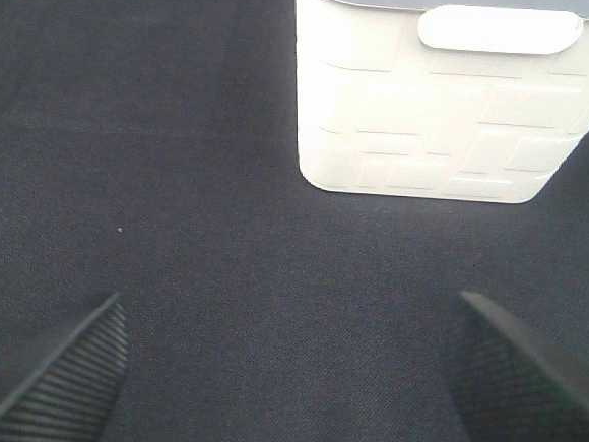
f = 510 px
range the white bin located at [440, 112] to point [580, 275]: 18.6cm.
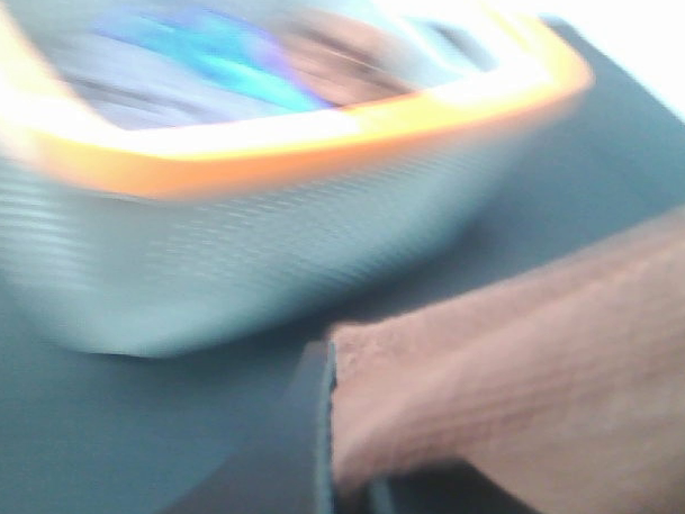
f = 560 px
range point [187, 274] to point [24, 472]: 14.2cm.
